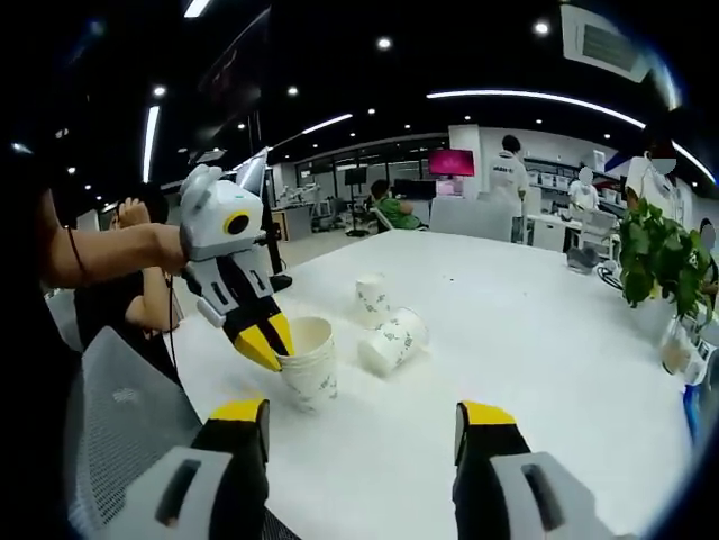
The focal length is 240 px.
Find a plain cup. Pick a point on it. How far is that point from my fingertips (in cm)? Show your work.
Where the fingertips would meet: at (380, 385), depth ≈ 12.8 cm
Plain cup: at (373, 306), depth ≈ 40.8 cm
Forward = object depth - fingertip depth = 40.8 - 12.8 = 28.0 cm
Right of the fingertips ≈ 1.1 cm
Down from the fingertips ≈ -2.5 cm
Distance = √(forward² + right² + down²) = √(28.0² + 1.1² + (-2.5)²) = 28.1 cm
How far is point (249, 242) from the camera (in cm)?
22.7
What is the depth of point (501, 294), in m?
0.50
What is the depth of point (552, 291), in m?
0.48
